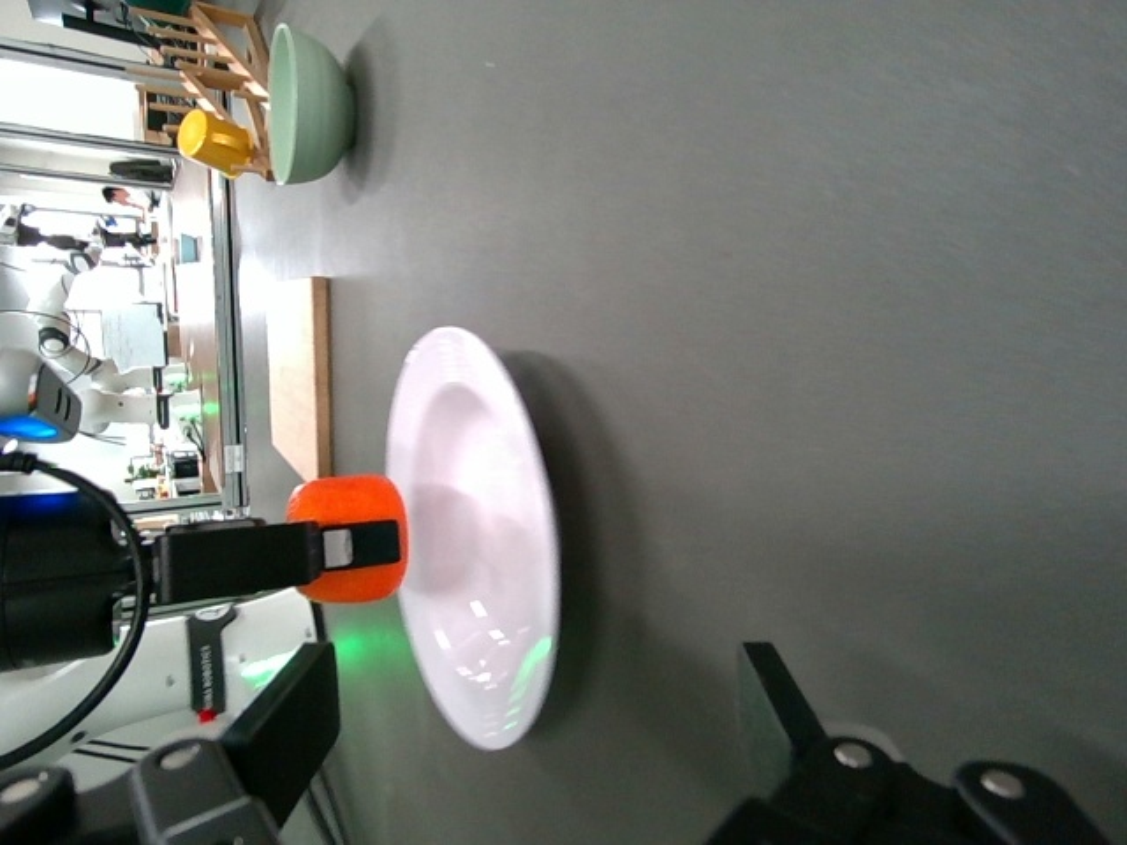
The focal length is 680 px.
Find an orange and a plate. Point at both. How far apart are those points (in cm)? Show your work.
Orange: pixel (349, 497), depth ≈ 39.0 cm
Plate: pixel (485, 511), depth ≈ 38.2 cm
Gap in the image plane ≈ 7.9 cm
Depth gap = 39.0 − 38.2 = 0.8 cm
Straight-line distance = √(gap in the image plane² + depth gap²) = √(7.9² + 0.8²) = 7.9 cm
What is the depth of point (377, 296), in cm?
57.2
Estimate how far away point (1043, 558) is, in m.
0.154
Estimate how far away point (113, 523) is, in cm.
32.1
